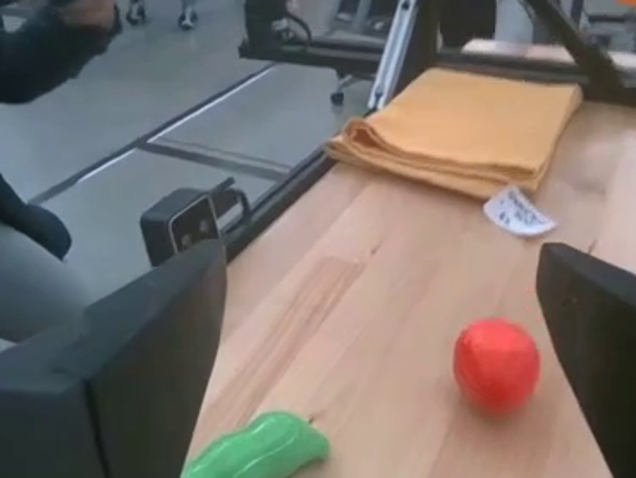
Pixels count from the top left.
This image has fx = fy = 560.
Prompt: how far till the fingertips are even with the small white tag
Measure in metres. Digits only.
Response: 0.300

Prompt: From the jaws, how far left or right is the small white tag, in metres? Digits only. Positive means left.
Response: -0.133

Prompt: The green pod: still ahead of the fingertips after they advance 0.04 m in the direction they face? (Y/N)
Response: Y

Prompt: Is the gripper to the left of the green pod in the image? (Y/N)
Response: N

